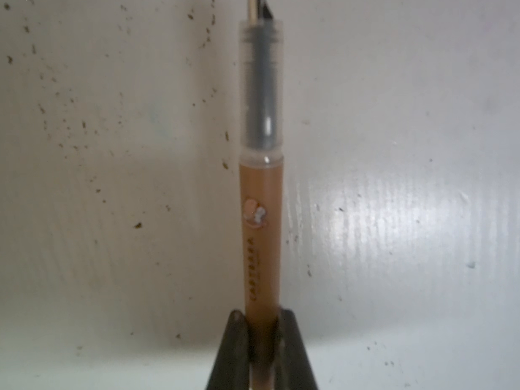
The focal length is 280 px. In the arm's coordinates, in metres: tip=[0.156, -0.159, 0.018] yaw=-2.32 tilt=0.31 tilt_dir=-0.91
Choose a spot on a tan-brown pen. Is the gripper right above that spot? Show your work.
Tan-brown pen: pixel (258, 310)
Where the gripper would land: (260, 329)
Error right in the picture ≈ -0.001 m
Error up in the picture ≈ 0.011 m
Picture right, in the arm's axes = (cos(yaw), sin(yaw)) = (cos(-2.32), sin(-2.32)) = (-0.681, -0.732)
Picture up, in the arm's axes = (-sin(yaw), cos(yaw)) = (0.732, -0.681)
Move = error right * picture right + error up * picture up = -0.001 * (-0.681, -0.732) + 0.011 * (0.732, -0.681) = (0.009, -0.007) m
New position = tip + move = (0.156, -0.159) + (0.009, -0.007) = (0.165, -0.166) m
Length of the move = sqrt(0.009^2 + (-0.007)^2) = 0.011 m
Lined up (within 0.02 m)? 0.011 < 0.02, so yes
